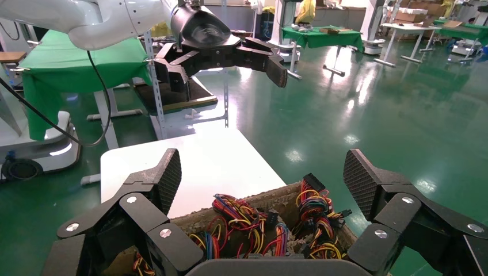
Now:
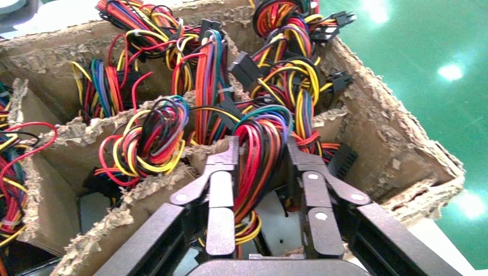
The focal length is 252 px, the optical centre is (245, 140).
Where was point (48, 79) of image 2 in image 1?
hidden
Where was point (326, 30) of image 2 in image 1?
[339, 221]
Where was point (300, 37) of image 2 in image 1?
[327, 229]
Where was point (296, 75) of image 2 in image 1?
[328, 250]
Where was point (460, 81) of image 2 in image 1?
hidden
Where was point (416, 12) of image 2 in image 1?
[381, 147]
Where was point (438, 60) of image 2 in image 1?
hidden
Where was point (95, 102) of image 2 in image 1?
hidden
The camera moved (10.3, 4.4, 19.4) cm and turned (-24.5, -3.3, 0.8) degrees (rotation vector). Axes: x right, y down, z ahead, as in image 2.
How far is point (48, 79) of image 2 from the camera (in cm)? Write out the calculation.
In image 1: hidden, so can't triangulate
Estimated depth ≈ 24.4 cm
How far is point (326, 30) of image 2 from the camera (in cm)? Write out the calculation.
In image 1: (339, 221)
Lens distortion: small
Without the rotation = (339, 221) rotated by (24.5, 3.3, -0.8) degrees = (352, 110)
Disparity in y = 110 - 30 = 80 px
Pixels from centre = 110 - 140 = -30 px
Depth = (focal length · move down - pixels from centre · move ahead) / disparity = (252 · 4.4 - (-30) · 19.4) / 80 = (1108.8 - (-582)) / 80 = 1690.8 / 80 = 21.1 cm
